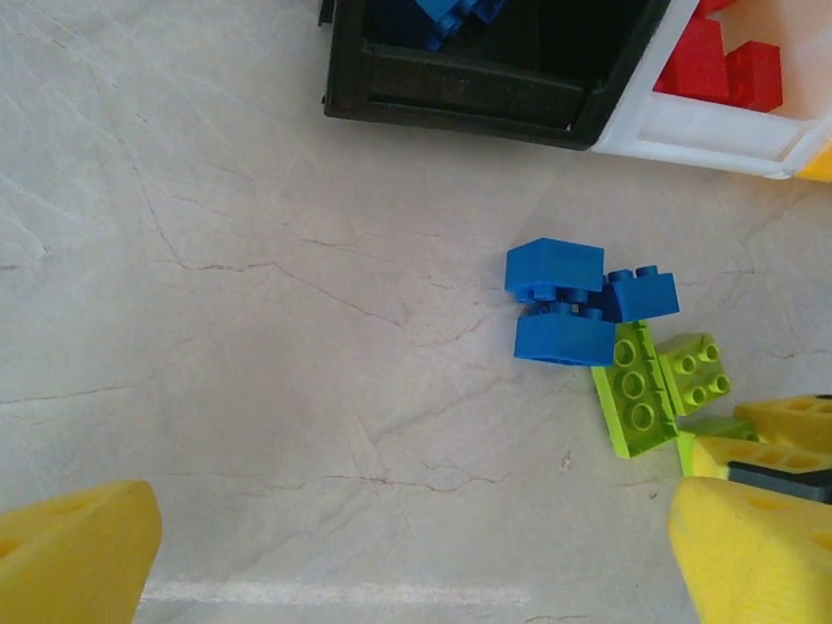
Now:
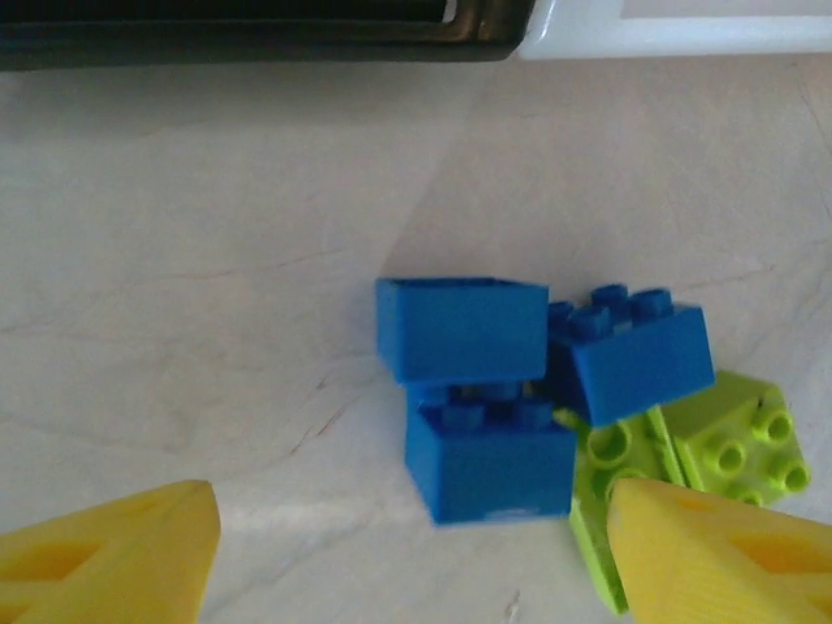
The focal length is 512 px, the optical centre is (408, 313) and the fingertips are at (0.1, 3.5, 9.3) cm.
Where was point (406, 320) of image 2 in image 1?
[535, 254]
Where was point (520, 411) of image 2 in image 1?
[587, 310]
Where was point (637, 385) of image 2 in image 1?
[643, 304]
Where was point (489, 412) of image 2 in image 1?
[571, 310]
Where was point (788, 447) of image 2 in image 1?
[717, 365]
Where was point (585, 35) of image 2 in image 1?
[621, 144]
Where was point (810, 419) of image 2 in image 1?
[731, 372]
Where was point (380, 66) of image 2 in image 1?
[526, 145]
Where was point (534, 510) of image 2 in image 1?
[592, 366]
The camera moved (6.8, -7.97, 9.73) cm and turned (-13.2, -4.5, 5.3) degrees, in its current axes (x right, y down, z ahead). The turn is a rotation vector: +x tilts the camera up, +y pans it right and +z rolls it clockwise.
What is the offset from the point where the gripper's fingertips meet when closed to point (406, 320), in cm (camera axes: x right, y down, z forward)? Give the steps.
Same point in image 1: (535, 254)
Lens distortion: small
Without the rotation = (535, 254) rotated by (13.2, 4.5, -5.3) degrees = (575, 111)
Shift in y = 111 - 320 = -209 px
Pixels from centre = 111 - 313 = -202 px
Depth = (focal length × move down - pixels from centre × move ahead) / shift = (512 × (-7.97) - (-202) × 9.73) / (-209) = (-4080.64 - (-1965.46)) / (-209) = -2115.18 / (-209) = 10.1 cm
Right of the camera = (x - centre x) × depth / focal length = (406 - 408) × 10.1 / 512 = 0.0 cm
Down from the camera = (y - centre y) × depth / focal length = (320 - 313) × 10.1 / 512 = 0.1 cm
Offset = (right, down, depth) - fingertips = (0.0, 0.1, 10.1) - (0.1, 3.5, 9.3) = (-0.1, -3.4, 0.8) cm
If I closed now, would that point be between the fingertips? no
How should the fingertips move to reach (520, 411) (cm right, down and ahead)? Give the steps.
Same point in image 1: (587, 310)
Lens distortion: small
Without the rotation = (587, 310) rotated by (13.2, 4.5, -5.3) degrees = (634, 168)
Shift in y = 168 - 411 = -243 px
Pixels from centre = 168 - 313 = -145 px
Depth = (focal length × move down - pixels from centre × move ahead) / shift = (512 × (-7.97) - (-145) × 9.73) / (-243) = (-4080.64 - (-1410.85)) / (-243) = -2669.79 / (-243) = 11.0 cm
Right of the camera = (x - centre x) × depth / focal length = (520 - 408) × 11.0 / 512 = 2.4 cm
Down from the camera = (y - centre y) × depth / focal length = (411 - 313) × 11.0 / 512 = 2.1 cm
Offset = (right, down, depth) - fingertips = (2.4, 2.1, 11.0) - (0.1, 3.5, 9.3) = (2.3, -1.4, 1.7) cm
If I closed now, would that point be between the fingertips? no
